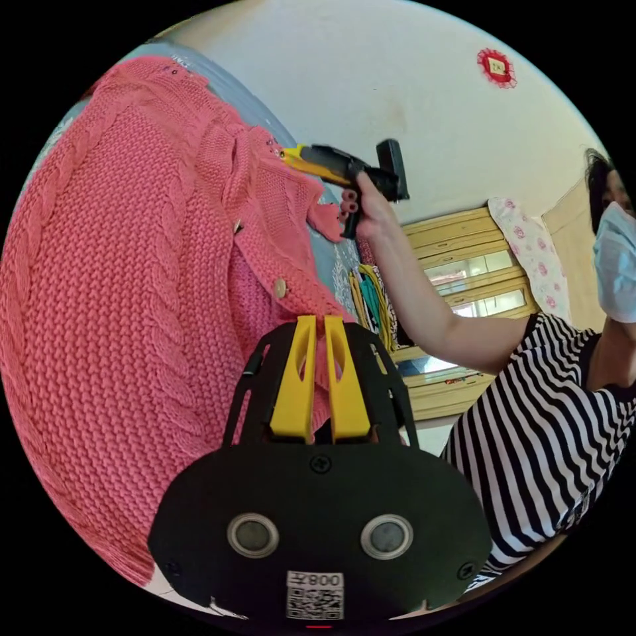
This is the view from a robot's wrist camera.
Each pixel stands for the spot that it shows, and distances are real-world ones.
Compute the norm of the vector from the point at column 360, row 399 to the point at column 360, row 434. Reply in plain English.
The direct distance between the point at column 360, row 399 and the point at column 360, row 434 works out to 0.6 in.
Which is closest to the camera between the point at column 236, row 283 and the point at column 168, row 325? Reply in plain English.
Measured from the camera, the closer of the point at column 236, row 283 and the point at column 168, row 325 is the point at column 168, row 325.
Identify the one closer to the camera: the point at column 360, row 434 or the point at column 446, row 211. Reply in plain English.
The nearer to the camera, of the point at column 360, row 434 and the point at column 446, row 211, is the point at column 360, row 434.
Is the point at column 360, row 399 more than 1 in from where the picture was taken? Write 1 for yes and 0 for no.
1
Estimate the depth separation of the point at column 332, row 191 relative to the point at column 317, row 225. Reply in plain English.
The depth offset of the point at column 332, row 191 relative to the point at column 317, row 225 is 16.7 in.
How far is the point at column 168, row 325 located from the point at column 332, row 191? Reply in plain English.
Straight-line distance, the point at column 168, row 325 to the point at column 332, row 191: 43.3 in.
